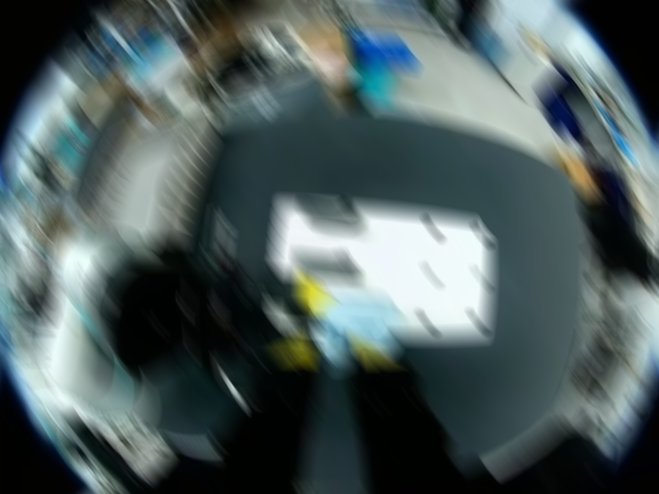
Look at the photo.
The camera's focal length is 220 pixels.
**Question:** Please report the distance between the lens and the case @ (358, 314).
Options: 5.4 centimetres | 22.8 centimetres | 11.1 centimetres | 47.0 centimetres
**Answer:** 11.1 centimetres

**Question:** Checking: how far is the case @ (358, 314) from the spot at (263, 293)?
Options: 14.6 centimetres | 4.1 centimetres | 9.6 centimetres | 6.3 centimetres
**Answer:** 6.3 centimetres

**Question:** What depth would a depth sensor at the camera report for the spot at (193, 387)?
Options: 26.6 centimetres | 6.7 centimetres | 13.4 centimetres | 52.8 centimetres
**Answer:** 26.6 centimetres

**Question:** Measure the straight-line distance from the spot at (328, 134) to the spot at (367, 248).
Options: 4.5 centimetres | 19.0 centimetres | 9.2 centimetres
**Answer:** 19.0 centimetres

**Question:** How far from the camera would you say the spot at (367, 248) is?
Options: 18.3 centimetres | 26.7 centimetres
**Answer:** 26.7 centimetres

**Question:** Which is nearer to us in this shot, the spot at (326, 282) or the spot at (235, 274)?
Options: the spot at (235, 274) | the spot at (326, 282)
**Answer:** the spot at (235, 274)

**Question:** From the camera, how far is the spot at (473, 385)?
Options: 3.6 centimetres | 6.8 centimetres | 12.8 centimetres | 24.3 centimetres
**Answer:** 24.3 centimetres

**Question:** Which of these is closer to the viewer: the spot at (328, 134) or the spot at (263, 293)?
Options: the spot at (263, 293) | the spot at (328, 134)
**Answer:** the spot at (263, 293)

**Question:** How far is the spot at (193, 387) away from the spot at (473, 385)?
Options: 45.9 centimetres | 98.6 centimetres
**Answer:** 45.9 centimetres

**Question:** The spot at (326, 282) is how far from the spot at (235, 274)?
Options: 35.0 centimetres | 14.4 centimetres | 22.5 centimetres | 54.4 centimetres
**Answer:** 14.4 centimetres

